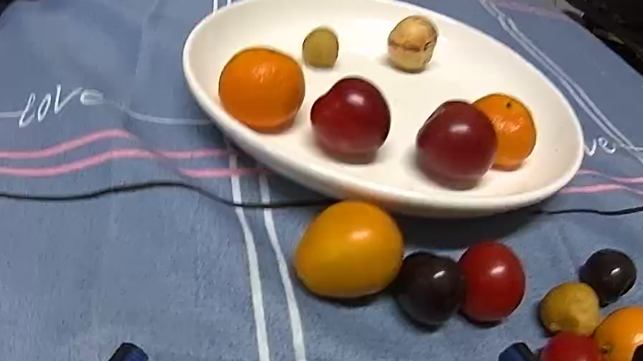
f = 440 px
How much is the width of the small yellow fruit at (350, 250)? Round it.
4cm

Please estimate how far the red tomato at (494, 275) lies from the white oval plate at (470, 65). Round it.
22cm

